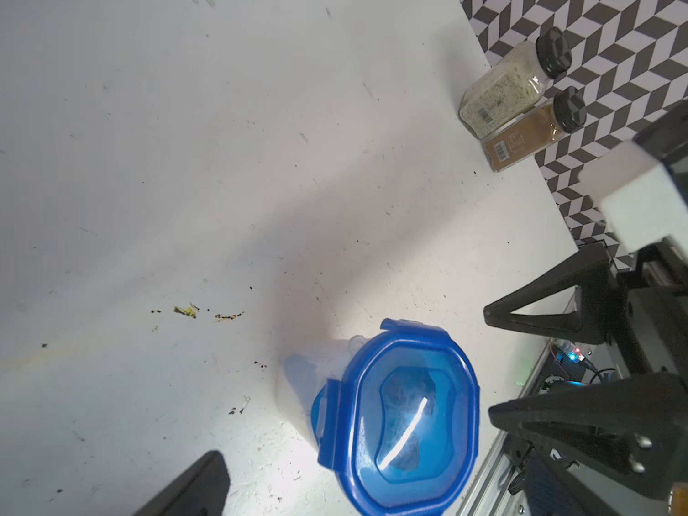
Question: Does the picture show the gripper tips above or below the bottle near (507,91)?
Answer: Below.

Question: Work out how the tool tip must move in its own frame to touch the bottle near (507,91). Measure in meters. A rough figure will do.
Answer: Right: 0.16 meters, up: 0.12 meters, forward: 0.34 meters.

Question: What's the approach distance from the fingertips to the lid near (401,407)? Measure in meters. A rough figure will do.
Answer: Around 0.04 meters.

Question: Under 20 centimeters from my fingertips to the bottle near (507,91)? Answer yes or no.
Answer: No.

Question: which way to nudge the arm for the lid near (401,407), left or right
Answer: Right.

